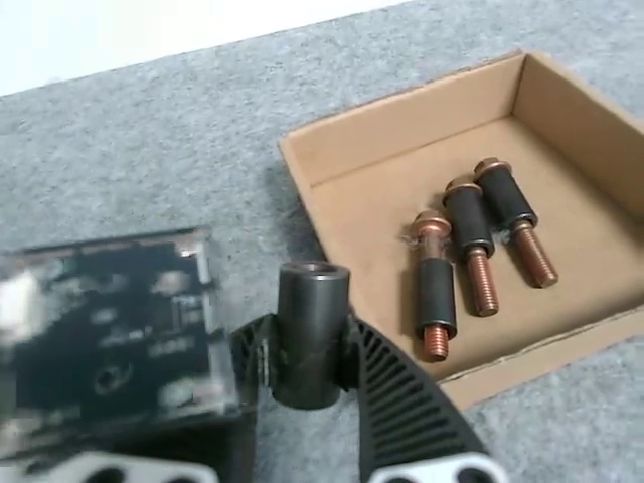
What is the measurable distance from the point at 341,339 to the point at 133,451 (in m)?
0.063

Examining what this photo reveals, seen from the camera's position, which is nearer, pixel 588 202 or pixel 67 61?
pixel 588 202

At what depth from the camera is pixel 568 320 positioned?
18.9 centimetres

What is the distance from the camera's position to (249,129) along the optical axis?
316 millimetres

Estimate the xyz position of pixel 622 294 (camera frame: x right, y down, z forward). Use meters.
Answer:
(0.122, 0.022, 0.193)

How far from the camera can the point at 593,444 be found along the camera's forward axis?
16.1cm

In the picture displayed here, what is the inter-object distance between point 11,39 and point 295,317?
413 millimetres

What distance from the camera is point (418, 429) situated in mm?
86

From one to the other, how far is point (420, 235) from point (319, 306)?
10.8 cm

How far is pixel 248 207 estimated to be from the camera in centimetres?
26.4

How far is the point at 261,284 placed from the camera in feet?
0.745

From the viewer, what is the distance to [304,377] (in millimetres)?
121

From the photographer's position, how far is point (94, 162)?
1.046 feet

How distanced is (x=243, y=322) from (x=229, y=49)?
0.918 feet

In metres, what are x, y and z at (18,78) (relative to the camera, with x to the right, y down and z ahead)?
(-0.281, -0.145, 0.403)

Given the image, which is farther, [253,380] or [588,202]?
[588,202]

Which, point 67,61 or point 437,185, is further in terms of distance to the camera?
point 67,61

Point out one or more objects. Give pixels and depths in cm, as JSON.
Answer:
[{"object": "black sleeve", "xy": [309, 312], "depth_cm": 12.0}, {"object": "cardboard box", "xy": [403, 130], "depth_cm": 25.9}]
